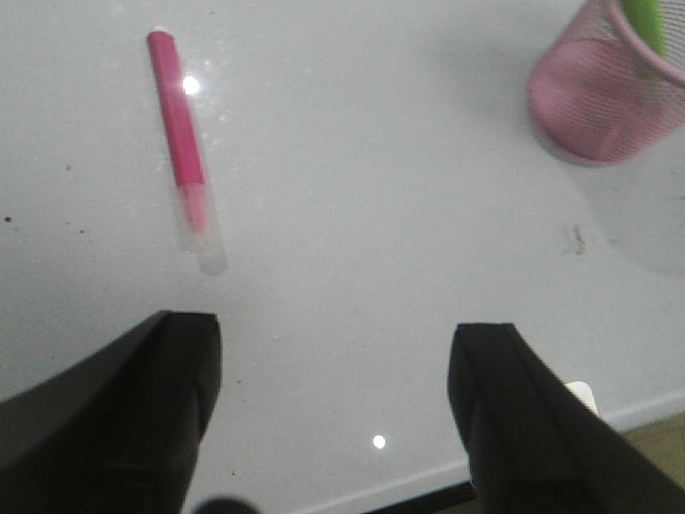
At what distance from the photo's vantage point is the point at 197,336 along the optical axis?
0.337ft

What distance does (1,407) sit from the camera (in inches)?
3.02

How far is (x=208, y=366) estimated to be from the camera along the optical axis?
0.329 ft

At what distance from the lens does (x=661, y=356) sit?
0.292 meters

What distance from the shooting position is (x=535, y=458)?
0.244 feet

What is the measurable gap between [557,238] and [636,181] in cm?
6.2

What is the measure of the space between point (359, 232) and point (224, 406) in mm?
117

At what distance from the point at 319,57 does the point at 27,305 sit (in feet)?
0.709

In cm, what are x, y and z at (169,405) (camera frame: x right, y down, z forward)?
(-2.8, 2.7, 8.4)

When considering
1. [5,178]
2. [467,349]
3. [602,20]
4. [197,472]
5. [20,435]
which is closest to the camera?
[20,435]

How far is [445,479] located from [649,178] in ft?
0.689

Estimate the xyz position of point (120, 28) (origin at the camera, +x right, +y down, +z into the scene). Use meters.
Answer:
(-0.136, -0.125, 0.323)

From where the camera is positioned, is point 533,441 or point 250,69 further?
point 250,69

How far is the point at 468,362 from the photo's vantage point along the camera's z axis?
9.8 cm

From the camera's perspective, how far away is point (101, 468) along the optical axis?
0.073 m

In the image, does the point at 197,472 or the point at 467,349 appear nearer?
the point at 467,349

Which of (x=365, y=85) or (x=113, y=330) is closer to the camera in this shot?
(x=113, y=330)

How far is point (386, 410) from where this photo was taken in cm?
27.8

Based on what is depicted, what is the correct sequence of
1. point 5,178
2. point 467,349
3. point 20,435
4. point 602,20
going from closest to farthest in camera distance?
point 20,435 < point 467,349 < point 602,20 < point 5,178

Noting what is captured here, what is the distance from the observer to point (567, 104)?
287 millimetres

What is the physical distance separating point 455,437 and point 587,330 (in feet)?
0.310

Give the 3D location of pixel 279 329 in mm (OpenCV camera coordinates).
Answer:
(-34, 52, 284)

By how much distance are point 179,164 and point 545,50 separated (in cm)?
23.5
